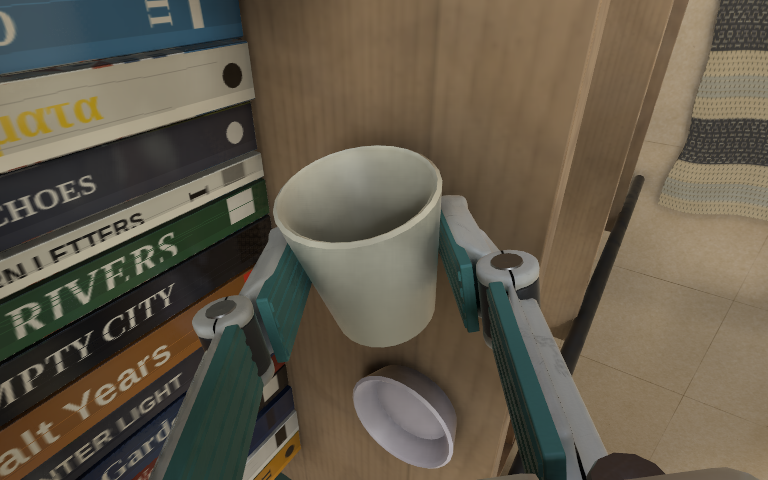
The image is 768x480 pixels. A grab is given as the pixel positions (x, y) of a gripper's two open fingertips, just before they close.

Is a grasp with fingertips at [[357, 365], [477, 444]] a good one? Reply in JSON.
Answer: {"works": true}

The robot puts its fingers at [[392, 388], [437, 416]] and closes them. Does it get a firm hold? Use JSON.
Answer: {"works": false, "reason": "slips"}

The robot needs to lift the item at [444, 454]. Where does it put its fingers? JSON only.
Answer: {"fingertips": [[358, 360], [472, 451]]}

